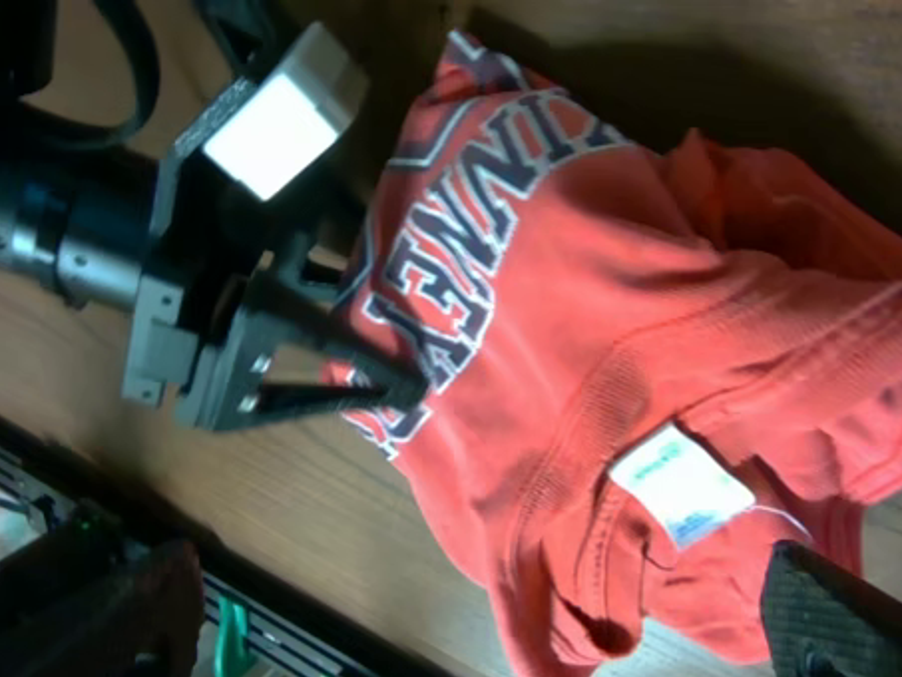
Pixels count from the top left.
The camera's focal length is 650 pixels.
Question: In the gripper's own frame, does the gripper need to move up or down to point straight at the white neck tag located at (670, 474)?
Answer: down

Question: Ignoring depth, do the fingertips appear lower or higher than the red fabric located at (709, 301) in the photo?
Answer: lower

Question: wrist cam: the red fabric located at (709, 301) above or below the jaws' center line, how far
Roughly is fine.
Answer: up 1cm

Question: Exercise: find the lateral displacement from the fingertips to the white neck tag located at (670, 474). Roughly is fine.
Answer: right 6cm

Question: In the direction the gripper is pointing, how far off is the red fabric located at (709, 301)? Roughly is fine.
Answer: 9cm

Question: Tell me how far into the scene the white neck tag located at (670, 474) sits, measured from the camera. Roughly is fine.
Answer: 20cm

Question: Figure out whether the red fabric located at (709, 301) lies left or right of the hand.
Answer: right

